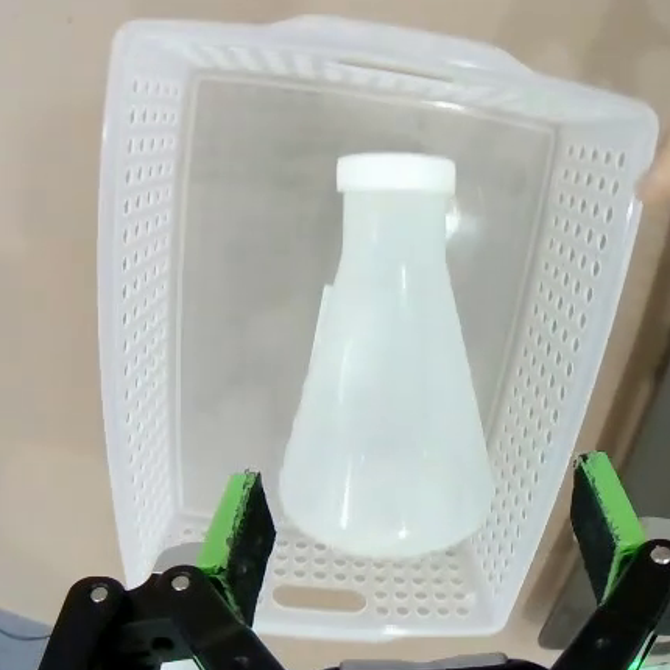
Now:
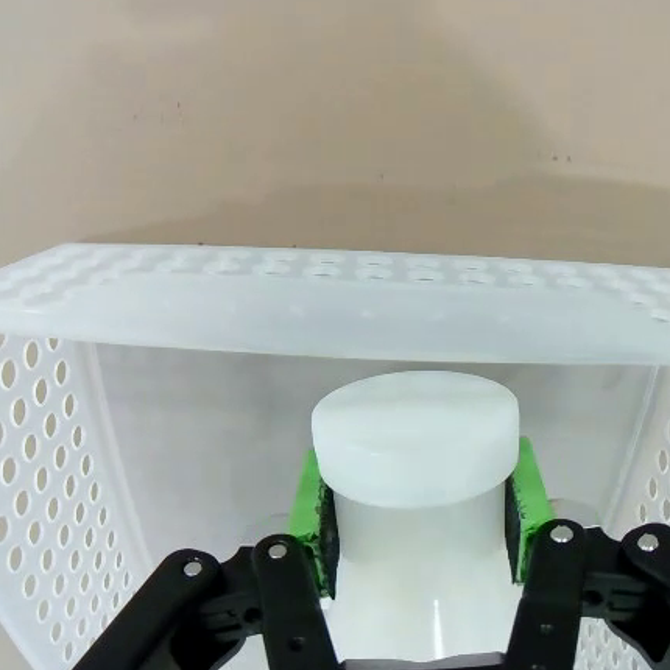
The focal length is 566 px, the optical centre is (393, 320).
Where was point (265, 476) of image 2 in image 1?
[288, 239]
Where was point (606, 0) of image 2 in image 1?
out of view
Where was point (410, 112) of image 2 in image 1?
[408, 17]
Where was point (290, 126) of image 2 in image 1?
[343, 16]
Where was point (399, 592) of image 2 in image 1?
[389, 250]
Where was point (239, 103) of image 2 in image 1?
[317, 0]
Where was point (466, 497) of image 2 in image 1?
[430, 191]
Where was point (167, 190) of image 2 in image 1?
hidden
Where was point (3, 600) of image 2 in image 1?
[111, 258]
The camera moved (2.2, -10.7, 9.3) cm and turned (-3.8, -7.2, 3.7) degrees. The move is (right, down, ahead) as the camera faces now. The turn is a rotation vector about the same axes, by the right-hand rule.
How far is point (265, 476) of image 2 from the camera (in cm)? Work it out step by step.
Match in image 1: (288, 239)
Lens distortion: small
With the camera's turn undone = (288, 239) rotated by (3.8, 7.2, -3.7) degrees = (353, 207)
Disparity in y = 207 - 476 = -269 px
Pixels from centre = 207 - 320 = -113 px
Depth = (focal length * move down - pixels from centre * move ahead) / disparity = (566 * (-10.7) - (-113) * 9.3) / (-269) = (-6056.2 - (-1050.9)) / (-269) = -5005.3 / (-269) = 18.6 cm
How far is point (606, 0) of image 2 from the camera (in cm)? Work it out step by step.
Match in image 1: out of view, so can't triangulate
Depth: about 12.1 cm
